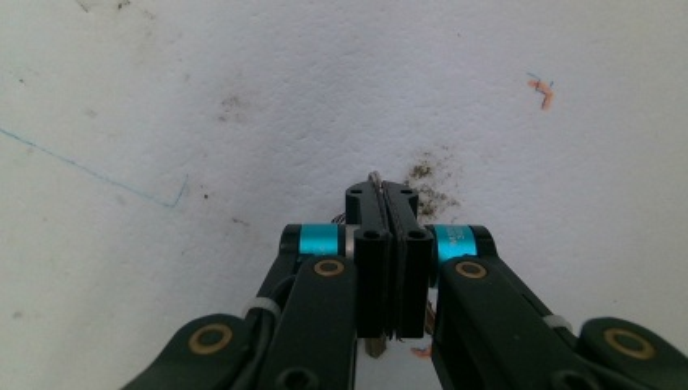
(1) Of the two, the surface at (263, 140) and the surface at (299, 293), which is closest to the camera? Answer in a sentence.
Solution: Looking at the surface at (263, 140) and the surface at (299, 293), what sits nearer the lens is the surface at (299, 293).
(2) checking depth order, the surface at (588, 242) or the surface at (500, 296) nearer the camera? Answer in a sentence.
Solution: Of the surface at (588, 242) and the surface at (500, 296), the one in front from the camera's view is the surface at (500, 296).
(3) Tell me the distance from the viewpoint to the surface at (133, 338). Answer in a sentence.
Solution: The surface at (133, 338) appears at a camera distance of 0.126 m.
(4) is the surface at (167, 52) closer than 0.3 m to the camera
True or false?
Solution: true
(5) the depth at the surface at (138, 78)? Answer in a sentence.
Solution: Looking through the camera, the surface at (138, 78) is about 0.124 m away.
